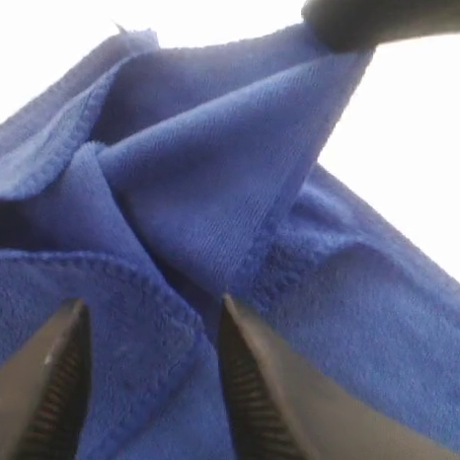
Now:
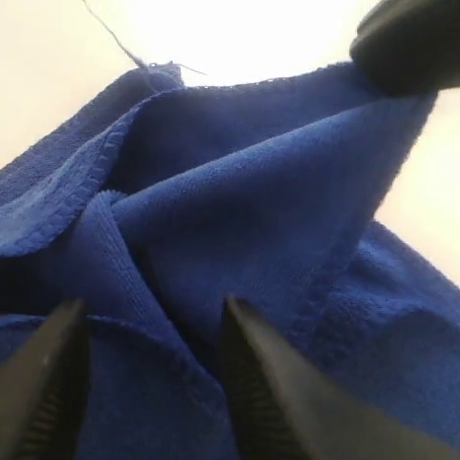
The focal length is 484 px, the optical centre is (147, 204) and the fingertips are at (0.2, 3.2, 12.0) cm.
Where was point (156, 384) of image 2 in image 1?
[136, 303]
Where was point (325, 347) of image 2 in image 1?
[278, 274]
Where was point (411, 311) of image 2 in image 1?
[352, 245]
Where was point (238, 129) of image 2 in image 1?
[205, 85]
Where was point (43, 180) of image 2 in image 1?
[35, 135]
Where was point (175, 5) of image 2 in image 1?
out of view
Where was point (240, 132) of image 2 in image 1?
[207, 87]
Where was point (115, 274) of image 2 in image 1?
[101, 215]
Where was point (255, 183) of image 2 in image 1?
[219, 131]
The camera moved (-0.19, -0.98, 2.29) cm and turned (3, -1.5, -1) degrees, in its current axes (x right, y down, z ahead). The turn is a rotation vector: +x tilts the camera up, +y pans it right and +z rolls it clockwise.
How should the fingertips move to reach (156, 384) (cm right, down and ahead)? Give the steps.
Same point in image 1: (136, 303)
Lens distortion: small
Corrected for the turn = (136, 303) rotated by (-3, 1.5, 1) degrees = (147, 330)
Shift in y = 330 − 384 = -54 px
Pixels from centre = 330 − 204 = 126 px
Depth = (focal length × move down − pixels from centre × move ahead) ÷ shift = (484 × (-0.98) − 126 × 2.29) ÷ (-54) = (-474.32 − 288.54) ÷ (-54) = -762.86 ÷ (-54) = 14.1 cm
Right of the camera = (x − centre x) × depth ÷ focal length = (156 − 147) × 14.1 ÷ 484 = 0.3 cm
Down from the camera = (y − centre y) × depth ÷ focal length = (384 − 204) × 14.1 ÷ 484 = 5.2 cm
Offset = (right, down, depth) − fingertips = (0.3, 5.2, 14.1) − (0.2, 3.2, 12.0) = (0.1, 2.0, 2.1) cm
Would closing now pinch that exact spot? no
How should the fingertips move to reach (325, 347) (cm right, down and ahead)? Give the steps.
Same point in image 1: (278, 274)
Lens distortion: small
Corrected for the turn = (278, 274) rotated by (-3, 1.5, 1) degrees = (291, 303)
Shift in y = 303 − 347 = -44 px
Pixels from centre = 303 − 204 = 99 px
Depth = (focal length × move down − pixels from centre × move ahead) ÷ shift = (484 × (-0.98) − 99 × 2.29) ÷ (-44) = (-474.32 − 226.71) ÷ (-44) = -701.03 ÷ (-44) = 15.9 cm
Right of the camera = (x − centre x) × depth ÷ focal length = (325 − 147) × 15.9 ÷ 484 = 5.8 cm
Down from the camera = (y − centre y) × depth ÷ focal length = (347 − 204) × 15.9 ÷ 484 = 4.7 cm
Offset = (right, down, depth) − fingertips = (5.8, 4.7, 15.9) − (0.2, 3.2, 12.0) = (5.6, 1.5, 3.9) cm
Would closing now pinch that exact spot? no
